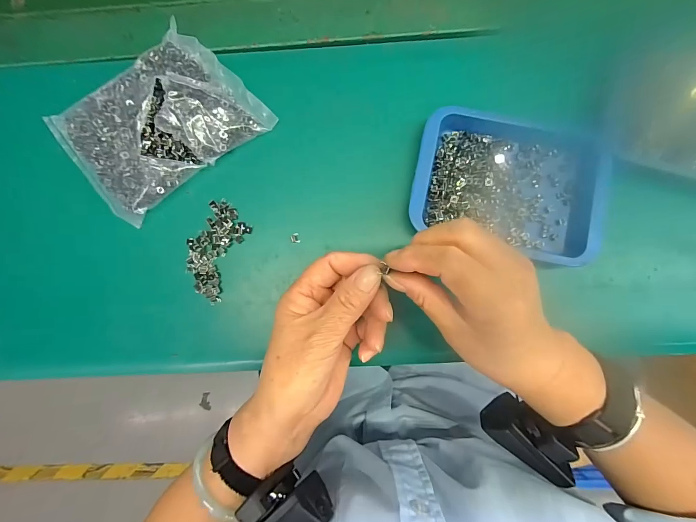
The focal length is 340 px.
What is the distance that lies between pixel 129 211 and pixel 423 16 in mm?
330

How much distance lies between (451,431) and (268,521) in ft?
0.71

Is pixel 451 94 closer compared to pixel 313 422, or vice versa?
pixel 313 422

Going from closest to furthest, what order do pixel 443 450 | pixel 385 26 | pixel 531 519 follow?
pixel 531 519
pixel 443 450
pixel 385 26

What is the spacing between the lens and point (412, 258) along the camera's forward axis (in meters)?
0.20

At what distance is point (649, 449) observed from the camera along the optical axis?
0.23 metres

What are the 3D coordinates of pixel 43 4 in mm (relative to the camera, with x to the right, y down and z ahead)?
(-325, -274, 356)

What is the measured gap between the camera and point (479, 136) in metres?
0.30

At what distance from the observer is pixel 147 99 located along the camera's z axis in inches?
11.52

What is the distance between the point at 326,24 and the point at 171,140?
18.4 cm

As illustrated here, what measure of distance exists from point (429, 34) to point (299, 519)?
405mm

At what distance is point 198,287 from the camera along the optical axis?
306 millimetres

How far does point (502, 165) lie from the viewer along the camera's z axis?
0.993 ft

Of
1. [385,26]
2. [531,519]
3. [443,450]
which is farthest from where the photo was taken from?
[385,26]

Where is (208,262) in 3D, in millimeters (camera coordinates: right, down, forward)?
(-127, 1, 308)

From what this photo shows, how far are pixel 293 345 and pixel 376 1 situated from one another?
1.061ft

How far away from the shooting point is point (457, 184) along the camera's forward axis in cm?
29.8

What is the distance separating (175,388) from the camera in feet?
6.24

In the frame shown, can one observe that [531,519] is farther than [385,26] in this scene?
No

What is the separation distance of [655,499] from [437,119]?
12.42 inches

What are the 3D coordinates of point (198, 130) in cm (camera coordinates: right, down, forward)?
(-13.2, -11.5, 29.7)

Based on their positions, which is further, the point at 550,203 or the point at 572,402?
the point at 550,203

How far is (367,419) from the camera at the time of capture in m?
0.37
